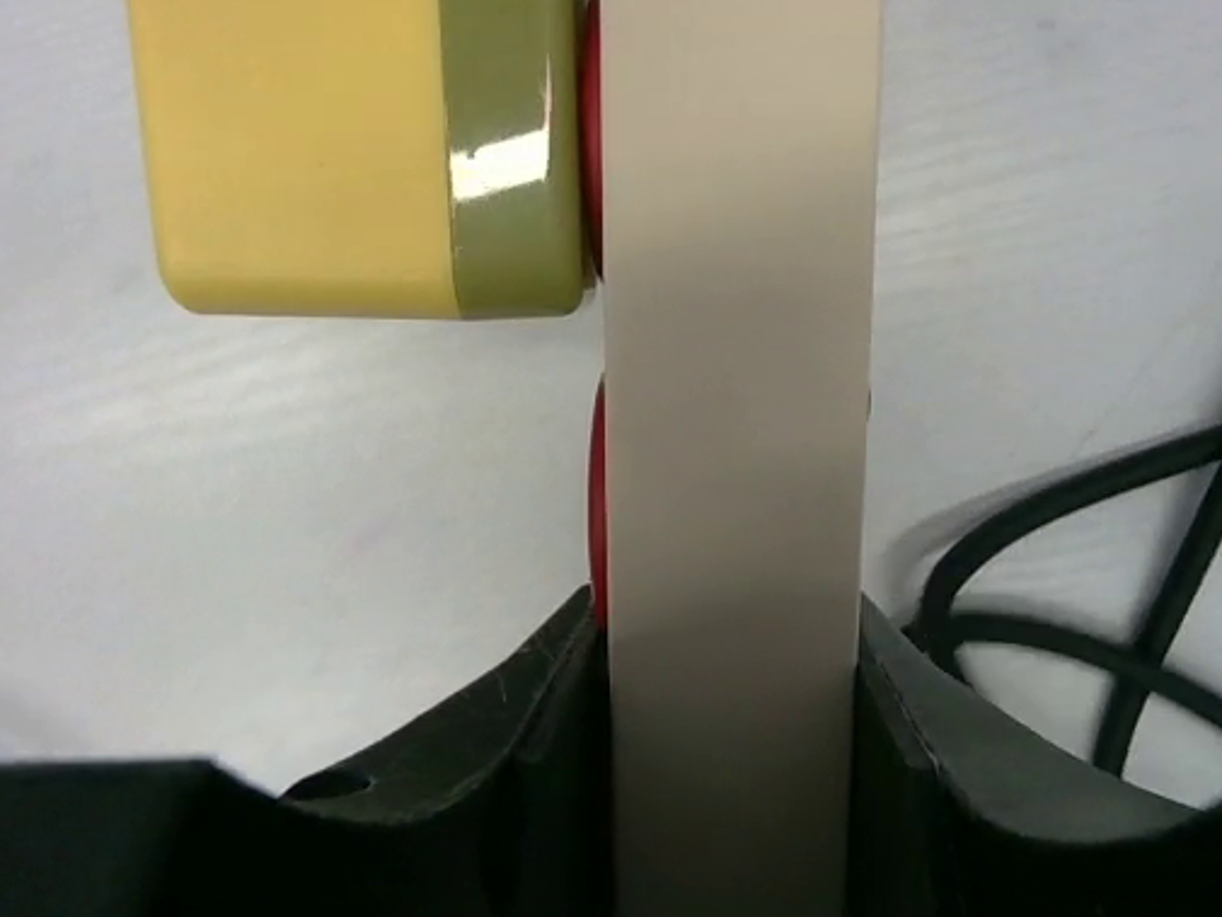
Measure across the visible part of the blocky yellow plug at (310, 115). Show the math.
Real size: about 4.3 cm
Endpoints: (140, 120), (578, 109)
Apparent size = sqrt((578 - 140)^2 + (120 - 109)^2) = 438 px
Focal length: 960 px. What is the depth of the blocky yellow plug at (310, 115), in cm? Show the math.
Depth = focal length * real size / apparent size = 960 * 4.3 / 438 = 9.4 cm
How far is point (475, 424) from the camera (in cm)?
20.2
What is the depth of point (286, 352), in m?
0.200
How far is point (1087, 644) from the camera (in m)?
0.200
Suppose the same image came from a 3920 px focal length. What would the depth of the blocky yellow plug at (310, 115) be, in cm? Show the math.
Depth = focal length * real size / apparent size = 3920 * 4.3 / 438 = 38.5 cm
